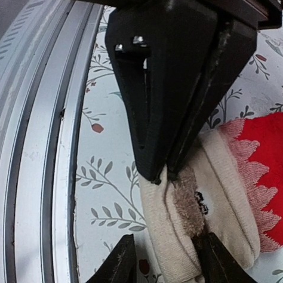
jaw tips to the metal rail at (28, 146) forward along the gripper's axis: 41 mm.
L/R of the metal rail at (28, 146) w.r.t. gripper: Left.
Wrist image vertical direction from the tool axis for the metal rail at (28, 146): Up.
